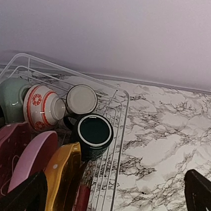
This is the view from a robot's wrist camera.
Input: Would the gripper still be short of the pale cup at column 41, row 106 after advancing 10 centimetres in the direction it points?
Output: Yes
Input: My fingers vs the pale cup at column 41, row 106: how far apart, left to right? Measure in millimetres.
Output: 151 millimetres to the left
